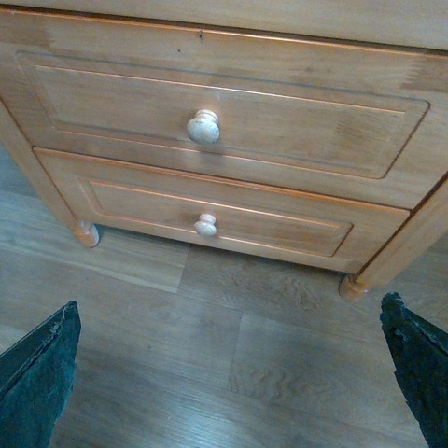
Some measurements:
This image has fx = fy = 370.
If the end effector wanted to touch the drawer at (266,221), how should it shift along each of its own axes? You'd move 6.9cm right, 12.3cm down and 27.2cm forward.
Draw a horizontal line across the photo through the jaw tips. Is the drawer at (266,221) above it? Yes.
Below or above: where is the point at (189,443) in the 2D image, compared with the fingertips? The point at (189,443) appears below the fingertips in the 2D image.
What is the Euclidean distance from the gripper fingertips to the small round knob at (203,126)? My estimate: 19.9cm.
